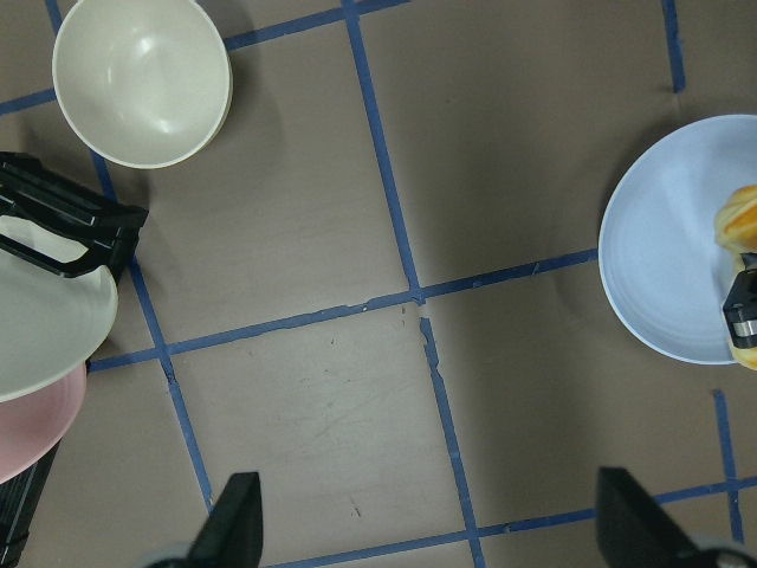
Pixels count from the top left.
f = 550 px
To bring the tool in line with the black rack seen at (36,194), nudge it left.
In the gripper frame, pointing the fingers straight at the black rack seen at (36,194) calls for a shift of 275 mm left and 97 mm up.
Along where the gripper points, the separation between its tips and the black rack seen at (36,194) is 262 mm.
